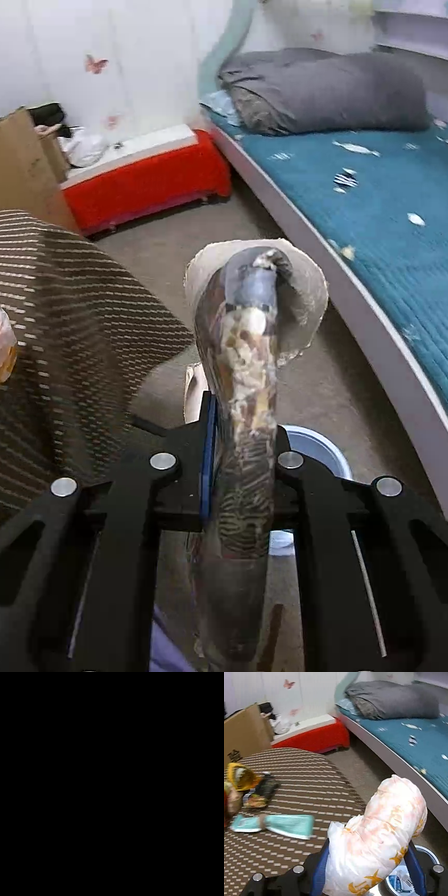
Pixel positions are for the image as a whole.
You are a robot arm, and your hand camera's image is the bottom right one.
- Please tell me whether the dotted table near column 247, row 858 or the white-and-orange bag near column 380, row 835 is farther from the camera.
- The dotted table is the farther one.
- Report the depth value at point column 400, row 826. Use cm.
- That's 8.9 cm.
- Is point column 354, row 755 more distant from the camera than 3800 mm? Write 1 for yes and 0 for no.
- 0
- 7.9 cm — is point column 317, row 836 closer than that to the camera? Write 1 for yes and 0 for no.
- 0
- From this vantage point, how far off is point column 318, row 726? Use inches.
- That's 55.4 in.
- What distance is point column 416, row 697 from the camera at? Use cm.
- Somewhere near 106.3 cm.
